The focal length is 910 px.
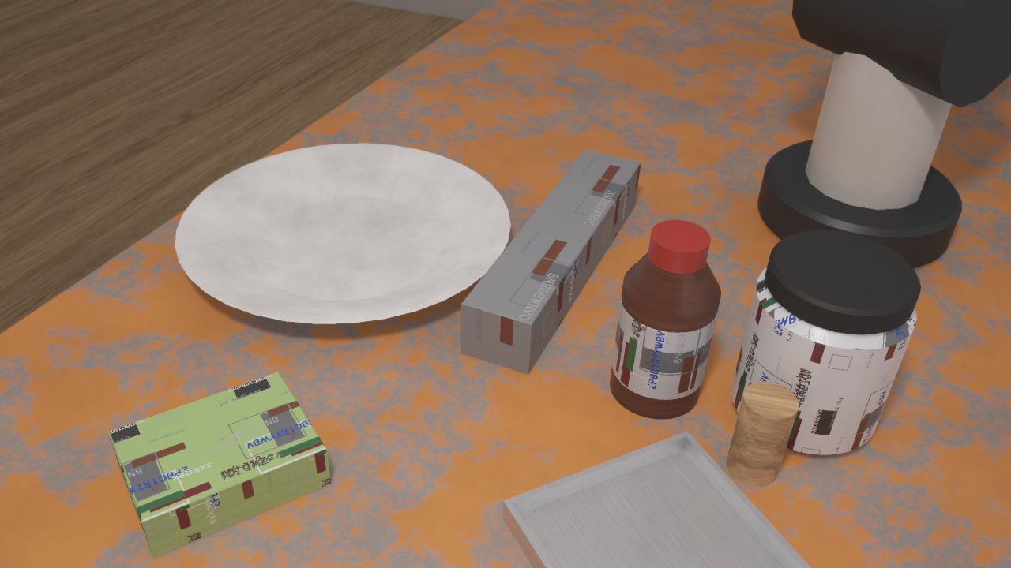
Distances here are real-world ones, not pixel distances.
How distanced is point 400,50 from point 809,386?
9.858 ft

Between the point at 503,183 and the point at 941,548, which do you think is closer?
the point at 941,548

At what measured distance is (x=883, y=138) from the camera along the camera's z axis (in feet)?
1.938

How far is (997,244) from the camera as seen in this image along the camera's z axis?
0.653 m

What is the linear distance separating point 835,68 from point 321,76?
8.756ft

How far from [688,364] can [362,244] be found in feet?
0.821

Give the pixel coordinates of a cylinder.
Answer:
[761, 433]

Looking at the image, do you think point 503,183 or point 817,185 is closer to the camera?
point 817,185

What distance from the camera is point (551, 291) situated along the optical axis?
0.528 meters

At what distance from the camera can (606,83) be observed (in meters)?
0.858

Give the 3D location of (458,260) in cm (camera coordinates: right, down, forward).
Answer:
(-3.1, -1.5, 59.9)

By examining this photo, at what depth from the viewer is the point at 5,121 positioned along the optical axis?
8.994ft

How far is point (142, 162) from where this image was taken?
256.8cm

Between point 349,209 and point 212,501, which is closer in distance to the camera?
point 212,501

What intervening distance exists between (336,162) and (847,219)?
0.368m

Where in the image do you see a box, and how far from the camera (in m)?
(219, 461), 0.432 m

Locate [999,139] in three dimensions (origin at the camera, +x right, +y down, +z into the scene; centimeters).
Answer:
(42.9, -12.6, 78.9)

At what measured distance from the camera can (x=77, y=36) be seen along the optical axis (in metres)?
3.285

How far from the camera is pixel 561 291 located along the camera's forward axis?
546 millimetres
